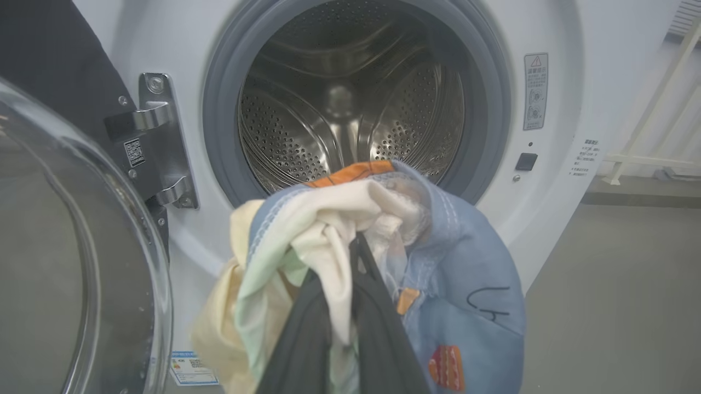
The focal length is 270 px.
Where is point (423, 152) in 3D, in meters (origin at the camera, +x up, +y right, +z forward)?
(0.095, 0.192, 0.690)

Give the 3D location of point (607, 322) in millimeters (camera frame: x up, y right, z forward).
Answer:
(-354, 685, 668)

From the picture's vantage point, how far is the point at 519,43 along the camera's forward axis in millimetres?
259

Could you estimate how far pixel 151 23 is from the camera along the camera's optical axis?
0.724 feet

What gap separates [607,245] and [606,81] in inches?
41.84

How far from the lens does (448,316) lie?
4.36 inches

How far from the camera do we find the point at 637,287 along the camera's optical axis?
2.588 ft

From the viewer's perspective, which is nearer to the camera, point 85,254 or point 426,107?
point 85,254

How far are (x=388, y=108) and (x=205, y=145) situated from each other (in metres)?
0.467

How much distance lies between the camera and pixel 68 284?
174mm

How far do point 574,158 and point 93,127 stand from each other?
0.469m

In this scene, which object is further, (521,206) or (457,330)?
(521,206)

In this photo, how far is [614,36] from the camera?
245 mm

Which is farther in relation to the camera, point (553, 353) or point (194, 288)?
point (553, 353)

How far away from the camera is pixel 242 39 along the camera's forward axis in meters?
0.237

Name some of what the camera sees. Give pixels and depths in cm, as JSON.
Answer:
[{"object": "metal hinge", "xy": [159, 143], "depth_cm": 25.6}, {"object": "clothes", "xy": [449, 274], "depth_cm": 10.8}, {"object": "blue energy sticker", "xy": [191, 369], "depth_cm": 41.4}]

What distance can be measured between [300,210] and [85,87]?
20.3cm

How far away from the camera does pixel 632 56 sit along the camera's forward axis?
255 millimetres
